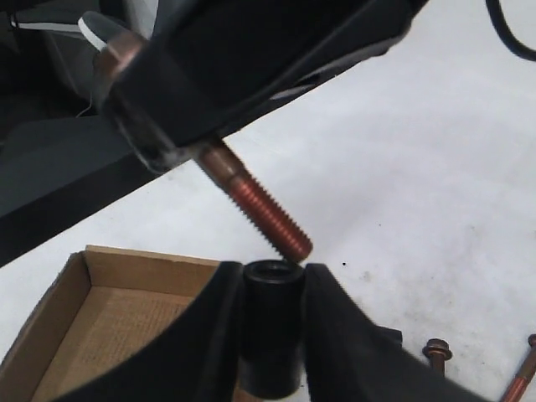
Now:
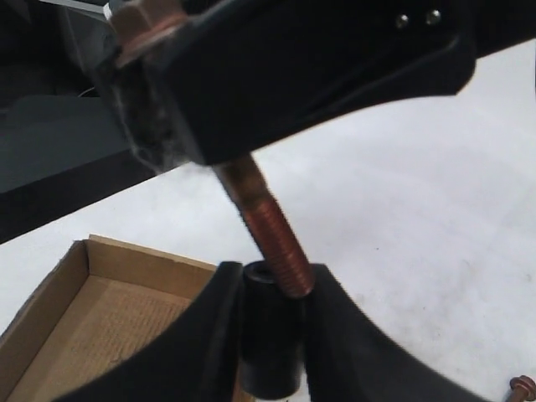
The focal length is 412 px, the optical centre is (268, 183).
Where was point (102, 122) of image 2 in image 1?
[98, 139]
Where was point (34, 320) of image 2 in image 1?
[39, 335]
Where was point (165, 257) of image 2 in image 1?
[163, 258]
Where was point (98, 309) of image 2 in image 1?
[104, 318]
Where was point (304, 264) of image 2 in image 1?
moved
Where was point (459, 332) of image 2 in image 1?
[470, 297]
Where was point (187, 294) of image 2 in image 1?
[190, 293]
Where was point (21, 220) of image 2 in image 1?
[20, 241]
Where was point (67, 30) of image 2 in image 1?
[55, 54]
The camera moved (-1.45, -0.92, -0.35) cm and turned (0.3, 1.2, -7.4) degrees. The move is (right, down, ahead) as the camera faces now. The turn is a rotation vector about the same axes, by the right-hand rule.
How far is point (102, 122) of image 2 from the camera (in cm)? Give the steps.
Same point in image 1: (98, 139)
Lens distortion: small
Corrected for the turn = (98, 139) rotated by (-0.3, -1.2, 7.4) degrees = (95, 119)
Shift in x = 95 - 102 = -7 px, too small to triangulate
Depth: about 92.3 cm
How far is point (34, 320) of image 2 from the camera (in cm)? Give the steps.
Same point in image 1: (39, 335)
Lens distortion: small
Corrected for the turn = (39, 335) rotated by (-0.3, -1.2, 7.4) degrees = (9, 308)
Shift in x = 9 - 34 = -25 px
Pixels from centre = 9 - 268 = -259 px
Depth = (focal length * move right - pixels from centre * move ahead) / shift = (412 * (-1.45) - (-259) * (-0.35)) / (-25) = (-597.4 - 90.65) / (-25) = -688.05 / (-25) = 27.5 cm
